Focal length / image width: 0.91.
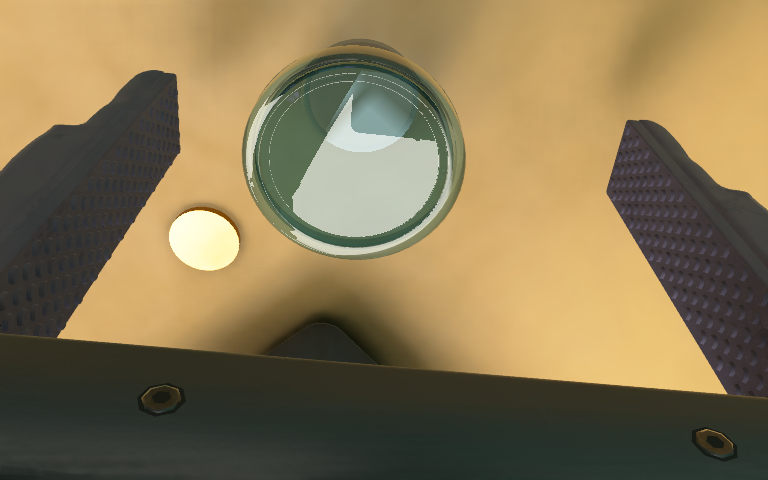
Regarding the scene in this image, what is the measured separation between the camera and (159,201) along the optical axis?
10.13 inches

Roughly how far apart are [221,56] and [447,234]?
0.10 metres

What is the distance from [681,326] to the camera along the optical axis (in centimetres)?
28.4

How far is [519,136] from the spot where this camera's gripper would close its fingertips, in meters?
0.06

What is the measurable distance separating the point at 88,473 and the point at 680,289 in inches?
5.34

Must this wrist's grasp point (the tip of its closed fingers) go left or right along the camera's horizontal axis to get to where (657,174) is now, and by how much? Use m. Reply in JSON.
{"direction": "right", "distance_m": 0.065}

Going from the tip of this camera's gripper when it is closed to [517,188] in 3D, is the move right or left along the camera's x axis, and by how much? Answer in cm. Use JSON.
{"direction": "right", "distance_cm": 4.3}

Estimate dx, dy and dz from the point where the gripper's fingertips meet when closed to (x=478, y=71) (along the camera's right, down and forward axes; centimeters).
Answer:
(2.6, -2.5, 2.6)

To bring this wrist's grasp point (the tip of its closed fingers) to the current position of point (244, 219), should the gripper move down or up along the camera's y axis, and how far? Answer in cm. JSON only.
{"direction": "down", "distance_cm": 2.3}

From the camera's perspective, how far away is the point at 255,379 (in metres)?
0.08

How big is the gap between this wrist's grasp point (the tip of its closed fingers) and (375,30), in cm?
4.2

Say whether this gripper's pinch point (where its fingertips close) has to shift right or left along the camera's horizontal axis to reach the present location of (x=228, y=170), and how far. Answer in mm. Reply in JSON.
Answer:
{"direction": "left", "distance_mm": 60}

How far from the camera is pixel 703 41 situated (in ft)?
0.74

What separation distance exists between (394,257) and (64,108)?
128mm

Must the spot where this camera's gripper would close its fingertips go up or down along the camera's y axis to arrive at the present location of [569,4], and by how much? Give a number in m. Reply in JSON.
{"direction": "up", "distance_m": 0.043}

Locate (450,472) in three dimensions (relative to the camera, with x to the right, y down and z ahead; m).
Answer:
(0.006, 0.023, 0.068)

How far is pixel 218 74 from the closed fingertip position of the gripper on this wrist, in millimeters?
70

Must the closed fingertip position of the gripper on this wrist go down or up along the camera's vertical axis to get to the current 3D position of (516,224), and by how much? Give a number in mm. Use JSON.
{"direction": "down", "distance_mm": 25}

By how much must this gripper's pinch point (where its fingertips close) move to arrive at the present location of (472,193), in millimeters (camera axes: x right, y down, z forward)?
(27, 14, 49)

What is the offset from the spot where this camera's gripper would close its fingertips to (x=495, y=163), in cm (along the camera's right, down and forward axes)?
(3.5, 0.4, 4.3)
